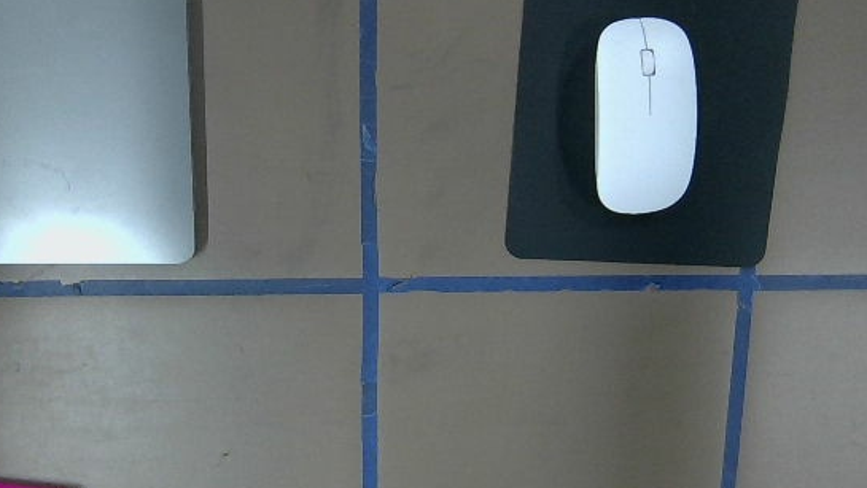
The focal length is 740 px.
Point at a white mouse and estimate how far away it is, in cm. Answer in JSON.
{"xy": [648, 108], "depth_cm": 41.8}
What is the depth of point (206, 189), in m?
0.446
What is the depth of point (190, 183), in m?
0.440
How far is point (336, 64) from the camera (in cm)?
43.6
